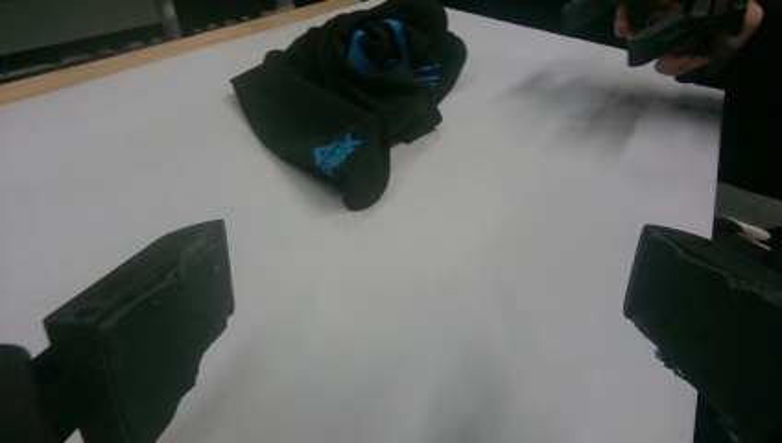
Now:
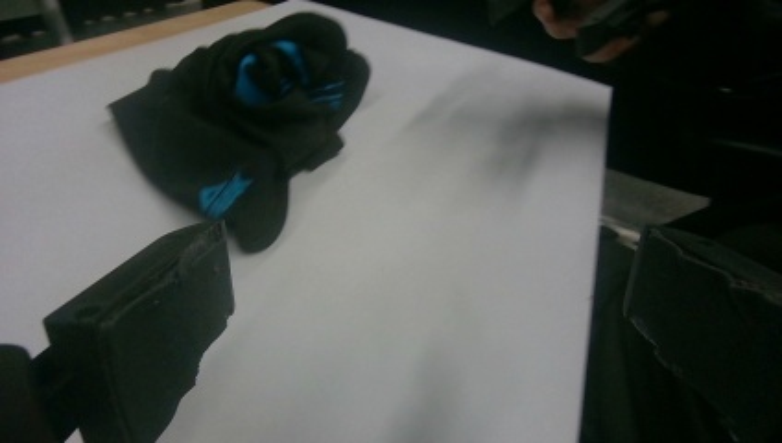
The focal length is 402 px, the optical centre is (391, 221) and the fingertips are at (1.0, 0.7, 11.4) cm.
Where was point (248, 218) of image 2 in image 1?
[359, 174]
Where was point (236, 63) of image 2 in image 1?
[349, 36]
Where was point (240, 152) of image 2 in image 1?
[350, 115]
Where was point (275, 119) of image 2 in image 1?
[382, 87]
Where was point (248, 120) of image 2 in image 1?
[357, 88]
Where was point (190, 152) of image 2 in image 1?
[304, 115]
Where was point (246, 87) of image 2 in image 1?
[357, 57]
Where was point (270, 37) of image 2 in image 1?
[378, 15]
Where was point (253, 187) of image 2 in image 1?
[363, 147]
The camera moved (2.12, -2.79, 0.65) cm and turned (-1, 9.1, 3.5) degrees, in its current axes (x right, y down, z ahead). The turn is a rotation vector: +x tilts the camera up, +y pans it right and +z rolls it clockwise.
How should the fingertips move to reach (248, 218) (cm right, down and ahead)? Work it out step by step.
Match in image 1: (359, 174)
Lens distortion: small
Without the rotation = (359, 174) rotated by (1, -9.1, -3.5) degrees = (290, 170)
Shift in y = 170 - 218 = -48 px
Pixels from centre = 170 - 221 = -51 px
Depth = (focal length * move down - pixels from centre * move ahead) / shift = (402 * (-2.79) - (-51) * 0.65) / (-48) = (-1121.58 - (-33.15)) / (-48) = -1088.43 / (-48) = 22.7 cm
Right of the camera = (x - centre x) * depth / focal length = (248 - 391) * 22.7 / 402 = -8.1 cm
Down from the camera = (y - centre y) * depth / focal length = (218 - 221) * 22.7 / 402 = -0.2 cm
From the fingertips = (right, down, depth) - fingertips = (-8.1, -0.2, 22.7) - (1.0, 0.7, 11.4) = (-9.1, -0.9, 11.3) cm
Is that point where the fingertips would close? no
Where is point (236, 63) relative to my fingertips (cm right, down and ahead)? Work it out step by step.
Match in image 1: (349, 36)
Lens distortion: small
Without the rotation = (349, 36) rotated by (1, -9.1, -3.5) degrees = (270, 26)
Shift in y = 26 - 63 = -37 px
Pixels from centre = 26 - 221 = -195 px
Depth = (focal length * move down - pixels from centre * move ahead) / shift = (402 * (-2.79) - (-195) * 0.65) / (-37) = (-1121.58 - (-126.75)) / (-37) = -994.83 / (-37) = 26.9 cm
Right of the camera = (x - centre x) * depth / focal length = (236 - 391) * 26.9 / 402 = -10.4 cm
Down from the camera = (y - centre y) * depth / focal length = (63 - 221) * 26.9 / 402 = -10.6 cm
From the fingertips = (right, down, depth) - fingertips = (-10.4, -10.6, 26.9) - (1.0, 0.7, 11.4) = (-11.4, -11.3, 15.5) cm
Is that point where the fingertips would close? no
